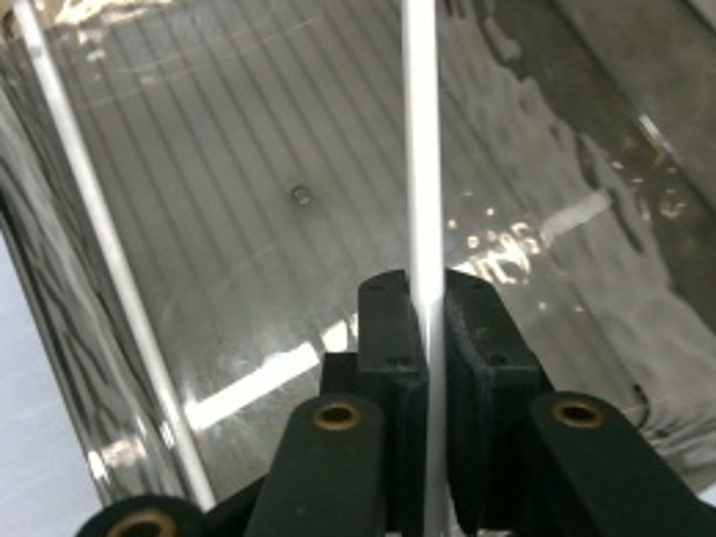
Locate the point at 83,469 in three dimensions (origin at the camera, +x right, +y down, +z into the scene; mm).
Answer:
(-85, 63, 186)

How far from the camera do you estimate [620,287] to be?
19.1 cm

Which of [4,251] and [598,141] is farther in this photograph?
[4,251]

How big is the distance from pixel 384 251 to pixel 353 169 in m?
0.035

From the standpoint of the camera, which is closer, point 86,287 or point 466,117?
point 86,287

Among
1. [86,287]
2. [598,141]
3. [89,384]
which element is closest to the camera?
[89,384]

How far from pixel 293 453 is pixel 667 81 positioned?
0.579 feet

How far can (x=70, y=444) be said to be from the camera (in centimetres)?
18.8

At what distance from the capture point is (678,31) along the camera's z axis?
0.569 feet

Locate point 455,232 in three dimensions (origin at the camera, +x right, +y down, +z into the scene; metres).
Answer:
(0.036, -0.013, 0.220)

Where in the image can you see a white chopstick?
[419, 114]

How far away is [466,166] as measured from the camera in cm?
22.9

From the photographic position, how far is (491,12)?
0.650ft

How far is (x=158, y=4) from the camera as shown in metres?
0.246

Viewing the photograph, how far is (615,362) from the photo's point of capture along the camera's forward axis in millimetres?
206

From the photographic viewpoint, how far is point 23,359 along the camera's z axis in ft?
0.642

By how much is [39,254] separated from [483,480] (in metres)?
0.117

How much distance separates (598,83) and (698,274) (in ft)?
0.195
